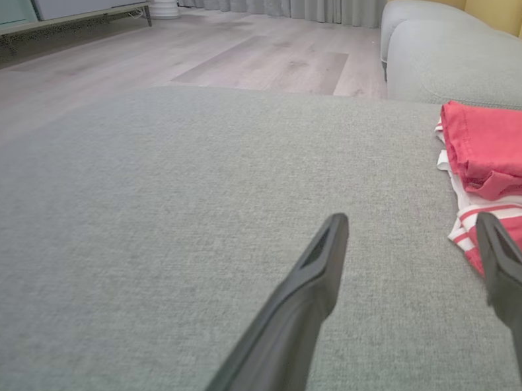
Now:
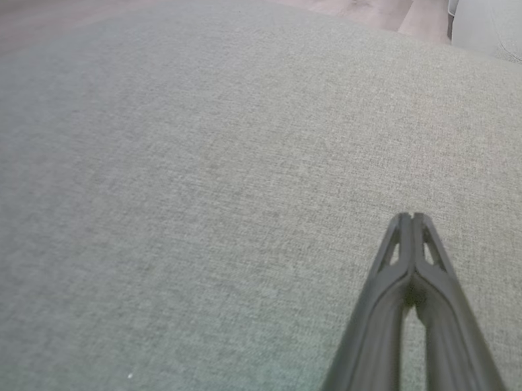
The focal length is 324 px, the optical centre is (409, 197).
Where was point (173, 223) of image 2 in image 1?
[98, 315]
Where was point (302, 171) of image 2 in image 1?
[218, 244]
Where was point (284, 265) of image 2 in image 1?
[201, 333]
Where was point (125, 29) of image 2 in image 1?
[49, 140]
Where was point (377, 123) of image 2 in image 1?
[289, 187]
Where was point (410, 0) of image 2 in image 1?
[345, 54]
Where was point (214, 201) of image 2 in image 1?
[135, 288]
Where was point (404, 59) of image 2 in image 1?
[318, 121]
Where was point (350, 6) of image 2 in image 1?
[288, 68]
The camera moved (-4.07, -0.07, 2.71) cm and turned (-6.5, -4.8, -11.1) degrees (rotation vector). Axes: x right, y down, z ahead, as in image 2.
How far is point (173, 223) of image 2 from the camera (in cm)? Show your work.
Match in image 1: (98, 315)
Lens distortion: too large to triangulate
Depth ≈ 13.5 cm
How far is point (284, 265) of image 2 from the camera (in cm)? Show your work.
Match in image 1: (201, 333)
Lens distortion: small
Without the rotation = (201, 333) rotated by (6.5, 4.8, 11.1) degrees = (226, 250)
Shift in x = 226 - 284 = -58 px
Pixels from centre = 226 - 409 = -183 px
Depth = (focal length × move right - pixels from centre × move ahead) / shift = (324 × (-4.07) - (-183) × 2.71) / (-58) = (-1318.68 - (-495.93)) / (-58) = -822.75 / (-58) = 14.2 cm
